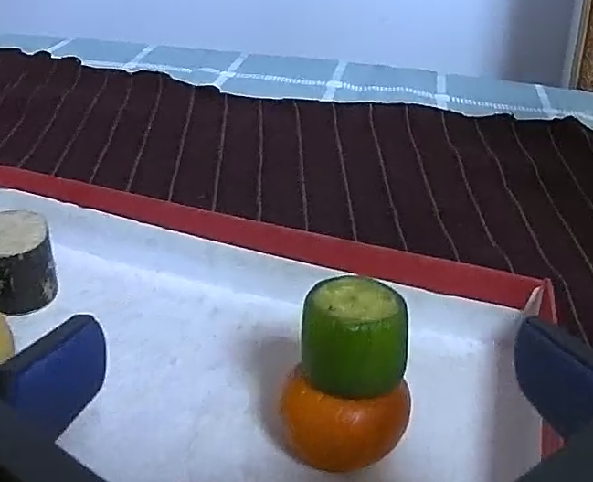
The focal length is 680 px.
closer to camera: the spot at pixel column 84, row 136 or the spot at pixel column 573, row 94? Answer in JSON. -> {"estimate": "spot at pixel column 84, row 136"}
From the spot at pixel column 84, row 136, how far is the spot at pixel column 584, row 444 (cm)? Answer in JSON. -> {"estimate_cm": 40.2}
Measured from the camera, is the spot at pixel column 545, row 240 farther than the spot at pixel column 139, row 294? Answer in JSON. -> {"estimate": true}
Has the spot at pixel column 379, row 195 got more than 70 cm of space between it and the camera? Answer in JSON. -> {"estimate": false}
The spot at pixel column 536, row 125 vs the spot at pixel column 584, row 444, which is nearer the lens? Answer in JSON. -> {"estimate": "spot at pixel column 584, row 444"}
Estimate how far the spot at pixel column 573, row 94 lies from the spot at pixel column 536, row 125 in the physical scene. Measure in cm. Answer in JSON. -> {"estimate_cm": 14.1}
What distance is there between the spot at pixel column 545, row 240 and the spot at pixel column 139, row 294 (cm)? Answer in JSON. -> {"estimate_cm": 20.7}
